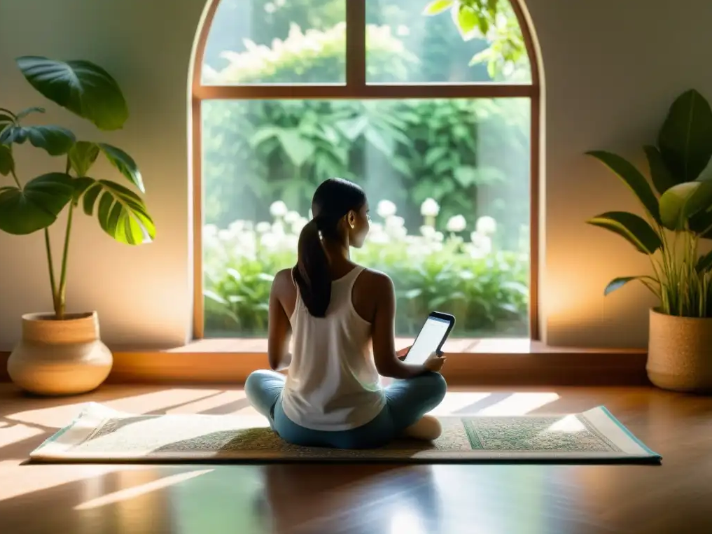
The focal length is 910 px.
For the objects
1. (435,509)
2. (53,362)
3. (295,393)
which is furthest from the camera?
(53,362)

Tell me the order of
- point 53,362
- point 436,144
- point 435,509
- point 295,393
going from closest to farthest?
point 435,509 → point 295,393 → point 53,362 → point 436,144

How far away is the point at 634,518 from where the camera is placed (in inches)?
106

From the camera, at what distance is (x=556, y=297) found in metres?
4.80

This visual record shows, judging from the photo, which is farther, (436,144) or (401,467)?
(436,144)

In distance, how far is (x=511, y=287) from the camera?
16.3 ft

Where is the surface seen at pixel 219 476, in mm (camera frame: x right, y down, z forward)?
(-466, 717, 3095)

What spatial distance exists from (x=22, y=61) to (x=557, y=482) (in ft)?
9.72

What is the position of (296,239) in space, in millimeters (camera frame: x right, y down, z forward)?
(-329, -155, 5011)

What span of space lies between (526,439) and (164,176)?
7.83 feet

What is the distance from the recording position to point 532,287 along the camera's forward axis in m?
4.96

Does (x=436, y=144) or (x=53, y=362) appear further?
(x=436, y=144)

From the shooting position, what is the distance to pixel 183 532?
2.58 m

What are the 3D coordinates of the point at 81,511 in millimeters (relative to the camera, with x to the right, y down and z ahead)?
(-841, 751, 2779)

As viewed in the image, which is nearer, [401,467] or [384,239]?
[401,467]

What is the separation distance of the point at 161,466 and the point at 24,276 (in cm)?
203

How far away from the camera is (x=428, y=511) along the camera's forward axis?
2.74 metres

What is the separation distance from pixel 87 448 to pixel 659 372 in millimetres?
2683

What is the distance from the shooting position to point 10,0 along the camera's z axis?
15.5 ft

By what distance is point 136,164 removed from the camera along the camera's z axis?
464cm

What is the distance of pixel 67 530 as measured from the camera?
261 centimetres

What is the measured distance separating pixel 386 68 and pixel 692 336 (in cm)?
209

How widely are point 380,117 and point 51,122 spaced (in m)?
1.74
